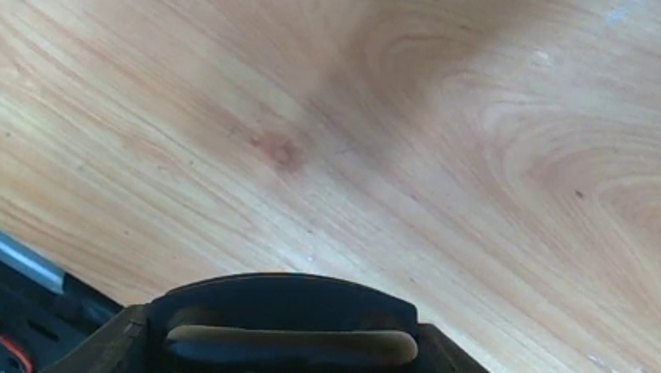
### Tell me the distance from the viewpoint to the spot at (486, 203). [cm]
20.4 centimeters.

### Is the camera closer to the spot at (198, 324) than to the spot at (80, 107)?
Yep.

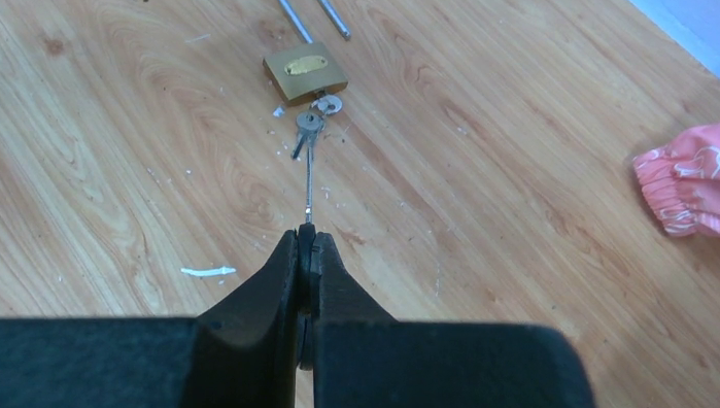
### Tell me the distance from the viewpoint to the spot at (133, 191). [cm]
28.5 centimeters.

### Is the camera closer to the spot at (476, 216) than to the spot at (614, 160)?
Yep.

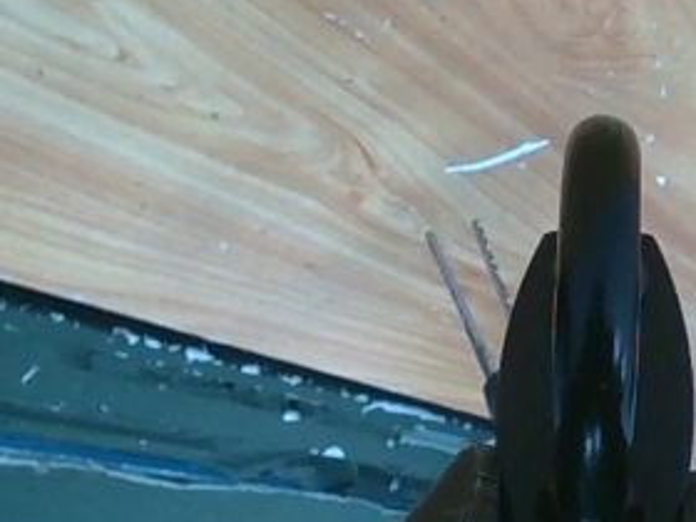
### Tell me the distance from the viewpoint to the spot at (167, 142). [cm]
29.4 centimeters.

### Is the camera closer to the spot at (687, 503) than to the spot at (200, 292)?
Yep.

